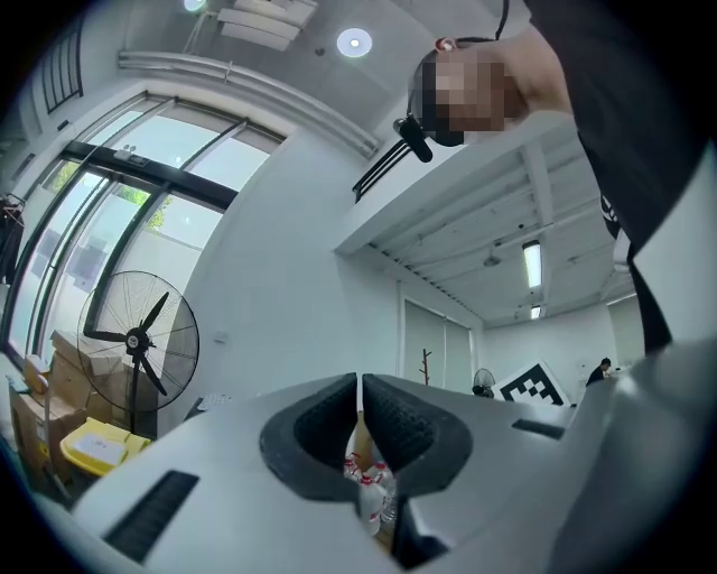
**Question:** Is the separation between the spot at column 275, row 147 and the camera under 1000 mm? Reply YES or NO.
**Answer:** NO

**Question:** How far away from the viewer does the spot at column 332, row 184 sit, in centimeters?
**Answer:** It's 232.5 cm away.

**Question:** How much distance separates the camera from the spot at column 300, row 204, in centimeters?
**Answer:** The spot at column 300, row 204 sits about 188.6 cm away.

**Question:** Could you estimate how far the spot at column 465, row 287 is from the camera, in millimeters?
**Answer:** About 3087 mm from the camera.

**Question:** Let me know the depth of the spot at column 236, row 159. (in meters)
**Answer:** 1.819 m.

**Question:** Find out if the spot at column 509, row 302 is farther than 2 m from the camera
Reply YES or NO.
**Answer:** YES

